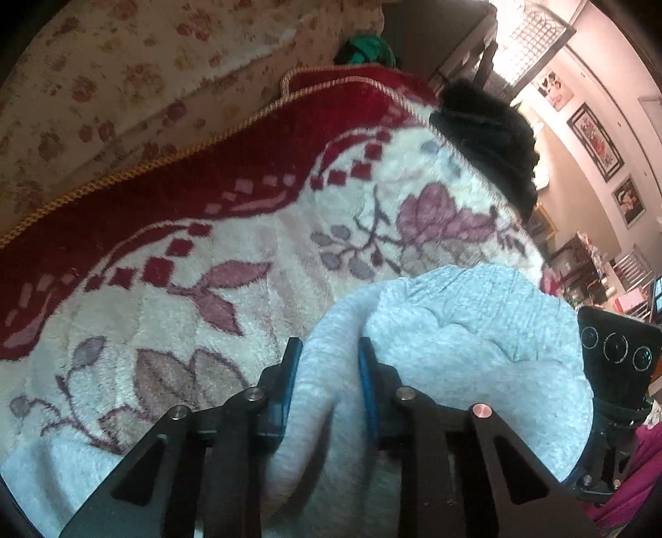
Now find how far the black fluffy garment seen at (488, 141) is from the spot at pixel (340, 133). Give it in centimeters. A rough figure will do. approx. 24 centimetres
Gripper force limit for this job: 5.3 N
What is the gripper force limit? 5.3 N
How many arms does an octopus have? Eight arms
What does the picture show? A black two-fingered gripper pinches light blue fabric in front of a floral blanket, with a room and framed pictures on the wall in the background.
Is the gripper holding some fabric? Yes, it is.
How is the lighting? The room is lit well enough to see clearly, with a bright area at the top right.
